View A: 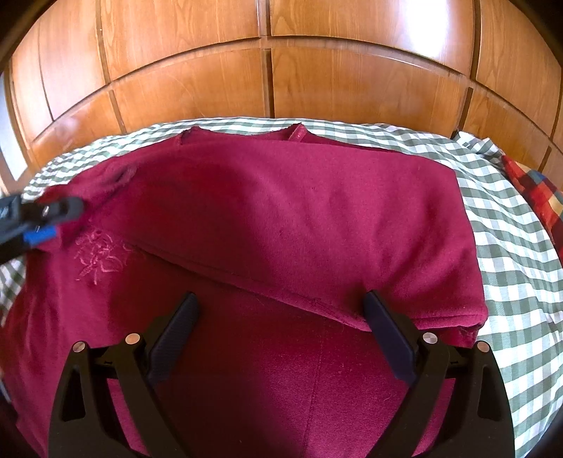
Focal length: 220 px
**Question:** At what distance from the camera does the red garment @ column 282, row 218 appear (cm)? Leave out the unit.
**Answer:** 13.9

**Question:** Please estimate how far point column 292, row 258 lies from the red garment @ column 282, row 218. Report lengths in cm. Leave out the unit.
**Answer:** 2.8

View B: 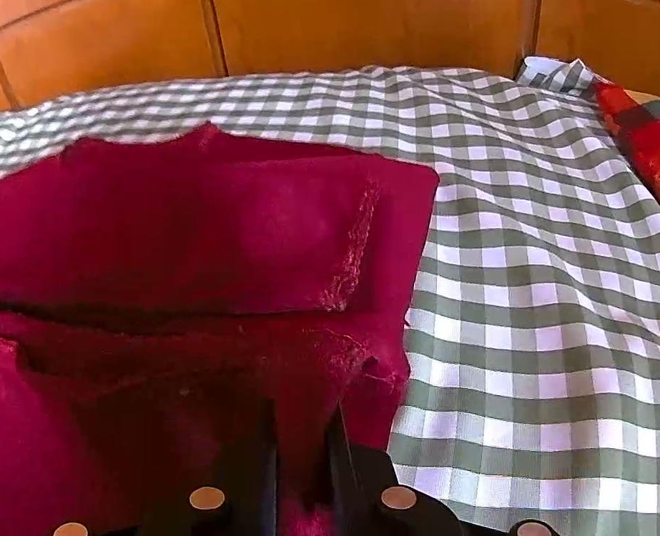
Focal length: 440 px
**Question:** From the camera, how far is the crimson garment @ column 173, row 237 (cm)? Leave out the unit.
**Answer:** 24.6

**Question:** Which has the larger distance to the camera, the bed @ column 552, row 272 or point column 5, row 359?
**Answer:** bed @ column 552, row 272

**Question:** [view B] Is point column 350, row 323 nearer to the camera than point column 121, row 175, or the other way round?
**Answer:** point column 350, row 323

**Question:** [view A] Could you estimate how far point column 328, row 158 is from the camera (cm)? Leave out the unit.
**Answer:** 16.0

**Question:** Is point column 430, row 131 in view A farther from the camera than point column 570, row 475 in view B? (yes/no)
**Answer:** yes

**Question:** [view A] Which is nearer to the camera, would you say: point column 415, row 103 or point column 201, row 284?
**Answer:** point column 201, row 284

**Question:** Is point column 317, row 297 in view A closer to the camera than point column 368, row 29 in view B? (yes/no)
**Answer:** yes

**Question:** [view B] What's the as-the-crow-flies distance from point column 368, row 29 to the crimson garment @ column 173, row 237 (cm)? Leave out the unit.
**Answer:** 40.2

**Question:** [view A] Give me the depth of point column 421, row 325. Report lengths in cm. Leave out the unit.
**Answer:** 9.7

